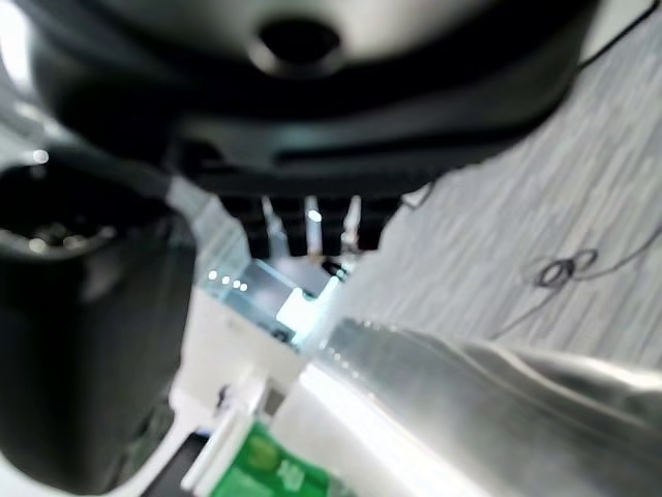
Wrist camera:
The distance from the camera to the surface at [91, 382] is 7.1 centimetres.
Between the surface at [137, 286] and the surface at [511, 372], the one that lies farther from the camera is the surface at [511, 372].
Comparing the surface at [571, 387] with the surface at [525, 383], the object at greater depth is the surface at [525, 383].
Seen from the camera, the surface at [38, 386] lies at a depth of 6.3 centimetres.
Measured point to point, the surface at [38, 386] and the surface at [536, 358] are 20.8 centimetres apart.
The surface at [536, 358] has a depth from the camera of 17.4 centimetres.
